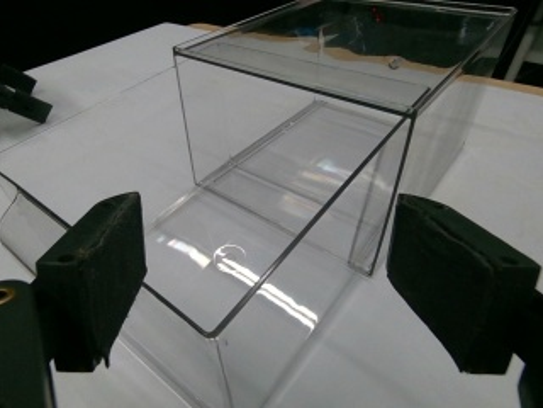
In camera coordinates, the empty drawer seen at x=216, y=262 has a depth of 0.24 meters.
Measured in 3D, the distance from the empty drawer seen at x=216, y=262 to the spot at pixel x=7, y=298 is 0.19 meters.
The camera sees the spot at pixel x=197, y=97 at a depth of 0.25 meters.
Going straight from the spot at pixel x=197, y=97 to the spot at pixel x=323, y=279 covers 0.15 meters.
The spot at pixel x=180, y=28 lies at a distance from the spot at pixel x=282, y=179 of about 0.50 meters.
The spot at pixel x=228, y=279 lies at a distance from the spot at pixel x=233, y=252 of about 0.02 meters.
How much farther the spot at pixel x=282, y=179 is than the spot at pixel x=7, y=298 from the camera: 0.24 meters.
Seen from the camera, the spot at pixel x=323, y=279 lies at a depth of 0.23 meters.
